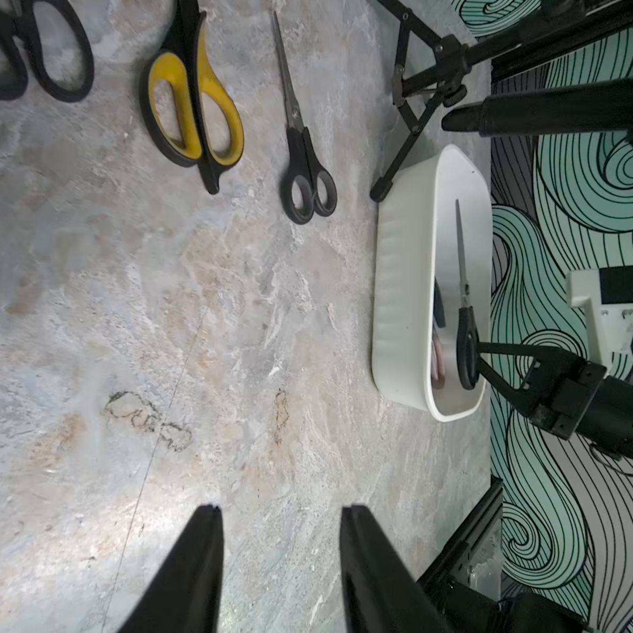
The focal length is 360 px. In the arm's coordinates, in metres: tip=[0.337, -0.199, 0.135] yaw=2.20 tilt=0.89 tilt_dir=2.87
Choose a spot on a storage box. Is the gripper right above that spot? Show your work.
Storage box: pixel (402, 284)
Where the gripper would land: (114, 431)
Error right in the picture ≈ 0.241 m
Error up in the picture ≈ 0.091 m
Picture right, in the arm's axes = (cos(yaw), sin(yaw)) = (cos(2.20), sin(2.20)) = (-0.589, 0.808)
Picture up, in the arm's axes = (-sin(yaw), cos(yaw)) = (-0.808, -0.589)
Move = error right * picture right + error up * picture up = 0.241 * (-0.589, 0.808) + 0.091 * (-0.808, -0.589) = (-0.215, 0.141) m
New position = tip + move = (0.337, -0.199) + (-0.215, 0.141) = (0.122, -0.058) m
Distance to move = sqrt((-0.215)^2 + 0.141^2) = 0.257 m
Lined up (within 0.02 m)? 0.257 >= 0.02, so no
